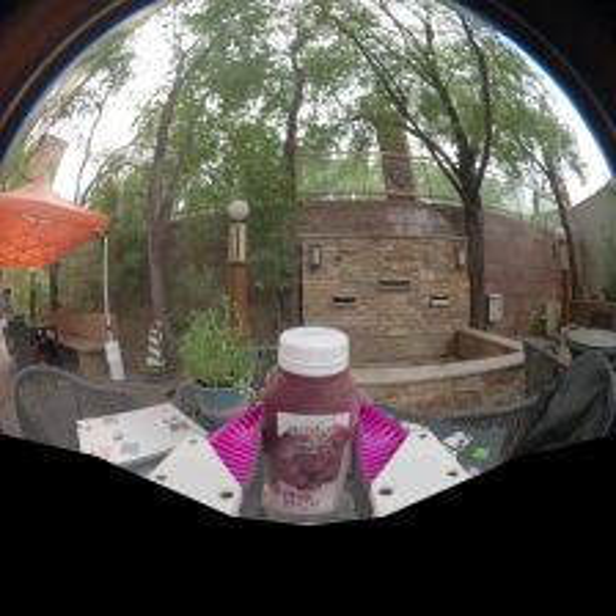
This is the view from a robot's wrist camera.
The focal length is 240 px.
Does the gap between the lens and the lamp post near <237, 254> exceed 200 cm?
Yep.
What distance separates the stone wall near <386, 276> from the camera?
Roughly 300 cm.
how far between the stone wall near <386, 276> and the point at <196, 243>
~247 cm
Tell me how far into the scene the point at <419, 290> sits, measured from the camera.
About 303 cm from the camera.
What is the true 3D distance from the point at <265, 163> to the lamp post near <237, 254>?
Somewhere around 125 cm.
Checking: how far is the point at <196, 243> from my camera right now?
About 271 cm.
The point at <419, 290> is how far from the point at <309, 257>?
Best guess: 155 cm.
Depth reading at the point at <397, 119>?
265 cm, roughly.
